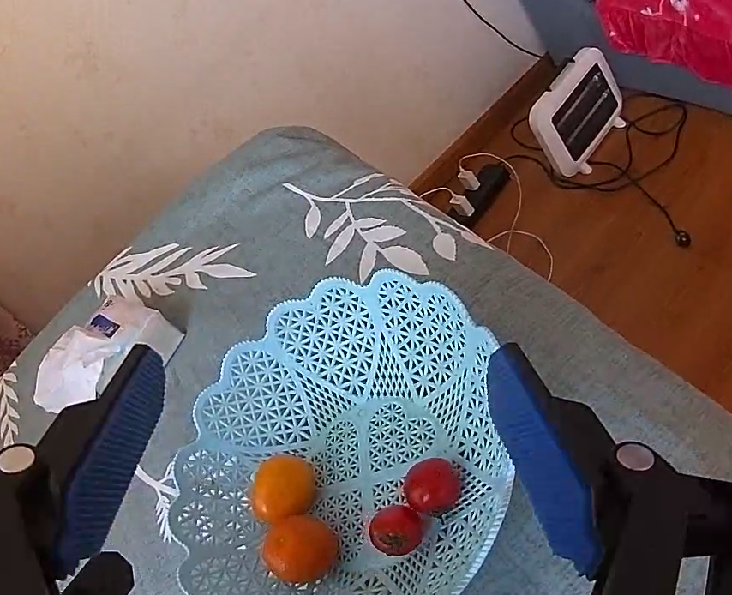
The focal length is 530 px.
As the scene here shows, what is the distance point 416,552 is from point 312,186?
361 mm

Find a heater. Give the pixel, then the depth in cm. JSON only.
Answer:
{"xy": [580, 110], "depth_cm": 121.8}

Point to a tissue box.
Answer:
(109,350)

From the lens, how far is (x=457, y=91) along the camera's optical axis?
1465 millimetres

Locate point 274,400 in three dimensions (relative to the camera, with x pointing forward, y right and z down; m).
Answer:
(0.338, -0.058, 0.068)

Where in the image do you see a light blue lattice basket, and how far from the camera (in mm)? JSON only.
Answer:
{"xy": [362, 341], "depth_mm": 321}

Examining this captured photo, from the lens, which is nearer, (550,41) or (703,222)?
(703,222)

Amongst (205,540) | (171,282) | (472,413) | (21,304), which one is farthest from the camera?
(21,304)

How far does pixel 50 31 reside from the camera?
0.92 meters

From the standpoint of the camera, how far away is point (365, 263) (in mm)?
392

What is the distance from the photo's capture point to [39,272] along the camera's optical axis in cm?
117.4

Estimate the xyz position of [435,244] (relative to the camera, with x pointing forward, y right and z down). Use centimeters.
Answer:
(36.4, 4.9, -3.6)

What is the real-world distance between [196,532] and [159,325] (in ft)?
0.74

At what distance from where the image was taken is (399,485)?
275mm

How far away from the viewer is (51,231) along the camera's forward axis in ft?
3.75

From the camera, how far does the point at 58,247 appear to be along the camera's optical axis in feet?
3.83

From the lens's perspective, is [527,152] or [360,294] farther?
[527,152]

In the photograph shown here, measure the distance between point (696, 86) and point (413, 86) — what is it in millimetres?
793

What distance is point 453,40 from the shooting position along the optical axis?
137.9cm

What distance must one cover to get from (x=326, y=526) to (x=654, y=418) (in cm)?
17.4
